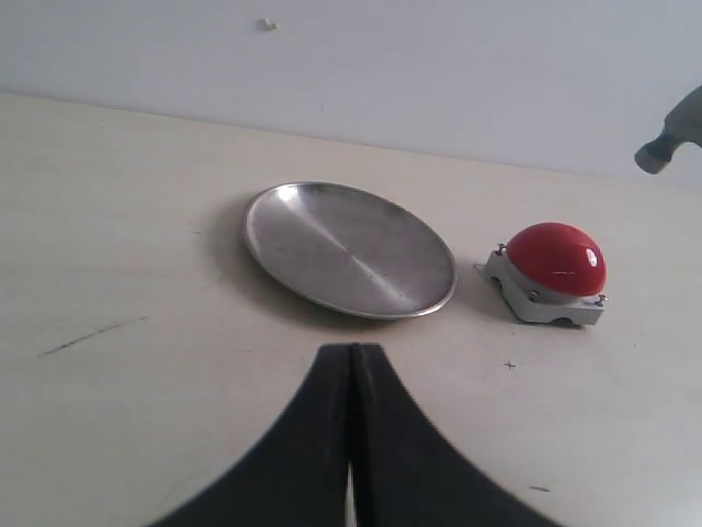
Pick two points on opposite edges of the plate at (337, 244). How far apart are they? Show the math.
True size ≈ 19.7 cm
Opposite edges: (245, 215), (456, 286)
Size in the image = √((456 - 245)² + (286 - 215)²) = 223 px
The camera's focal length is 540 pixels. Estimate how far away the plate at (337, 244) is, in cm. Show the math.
Distance from the camera = focal length · true size / size in the image = 540 · 19.7 / 223 = 47.7 cm
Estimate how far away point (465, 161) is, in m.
0.792
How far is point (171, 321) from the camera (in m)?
0.374
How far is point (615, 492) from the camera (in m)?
0.358
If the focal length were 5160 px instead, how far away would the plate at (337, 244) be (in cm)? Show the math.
Distance from the camera = focal length · true size / size in the image = 5160 · 19.7 / 223 = 455.8 cm
